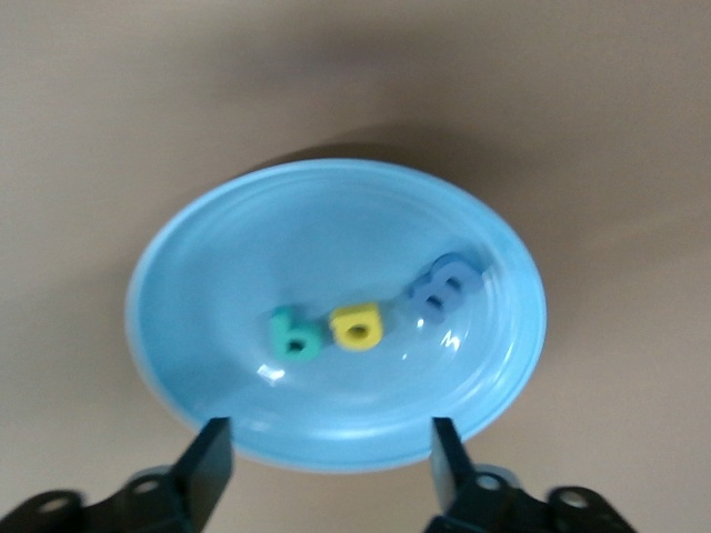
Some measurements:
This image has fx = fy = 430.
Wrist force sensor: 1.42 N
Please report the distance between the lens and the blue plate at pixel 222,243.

Roughly 19.2 cm from the viewpoint.

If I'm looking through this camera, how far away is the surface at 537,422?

28.3 cm, roughly.

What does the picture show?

A shiny blue oval dish holding green, yellow and blue letter-like shapes sits on a beige surface, with two black gripper fingers at the bottom edge.

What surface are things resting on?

They are on a plain, smooth beige or tan surface.

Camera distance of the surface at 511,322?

It's roughly 21.2 cm from the lens.

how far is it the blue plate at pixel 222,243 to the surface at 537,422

Around 23.0 cm, point to point.

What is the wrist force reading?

1.42 N

